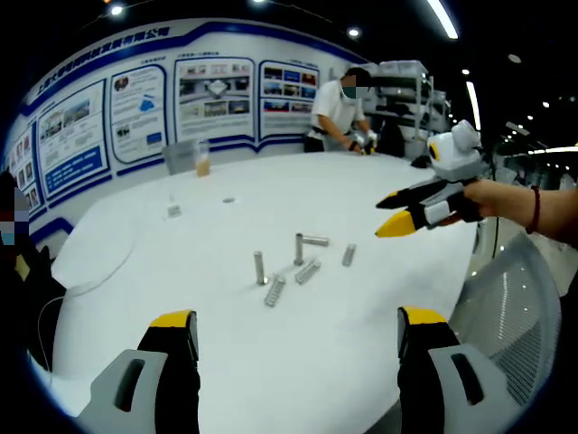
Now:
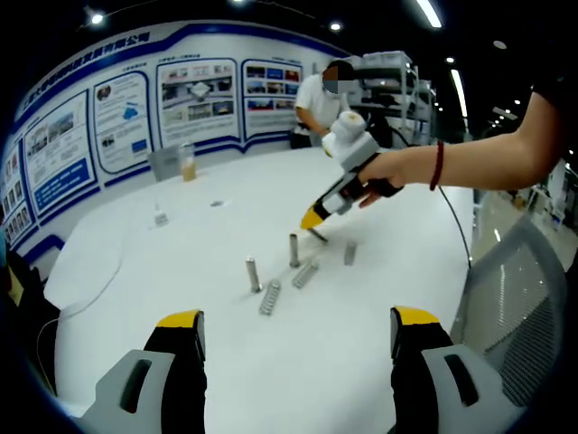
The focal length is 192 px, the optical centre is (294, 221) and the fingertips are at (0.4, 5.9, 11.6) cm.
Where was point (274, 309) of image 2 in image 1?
[277, 302]
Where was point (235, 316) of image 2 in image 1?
[238, 306]
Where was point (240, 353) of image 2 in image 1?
[242, 340]
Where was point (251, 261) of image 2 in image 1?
[258, 255]
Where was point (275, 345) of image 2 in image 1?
[276, 335]
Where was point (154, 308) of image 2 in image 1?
[162, 295]
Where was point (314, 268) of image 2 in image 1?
[316, 267]
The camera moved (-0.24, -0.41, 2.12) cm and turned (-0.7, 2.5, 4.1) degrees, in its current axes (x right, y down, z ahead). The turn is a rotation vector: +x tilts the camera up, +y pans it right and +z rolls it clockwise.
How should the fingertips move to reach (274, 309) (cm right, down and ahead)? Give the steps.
Same point in image 1: (277, 302)
Lens distortion: small
With the camera's turn undone = (277, 302) rotated by (0.7, -2.5, -4.1) degrees = (274, 301)
Disparity in y = 301 − 309 = -8 px, too small to triangulate
Depth by eye ≈ 23.0 cm
Right of the camera ≈ -2.6 cm
Down from the camera ≈ 11.4 cm
From the fingertips = (right, down, depth) − fingertips = (-2.6, 11.4, 23.0) − (0.4, 5.9, 11.6) = (-3.0, 5.5, 11.4) cm
Would closing now pinch that exact spot? no
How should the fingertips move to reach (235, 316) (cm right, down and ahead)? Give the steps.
Same point in image 1: (238, 306)
Lens distortion: too large to triangulate
Depth by eye ≈ 22.0 cm
Right of the camera ≈ -7.6 cm
Down from the camera ≈ 12.2 cm
From the fingertips = (right, down, depth) − fingertips = (-7.6, 12.2, 22.0) − (0.4, 5.9, 11.6) = (-8.0, 6.3, 10.4) cm
Would closing now pinch that exact spot? no
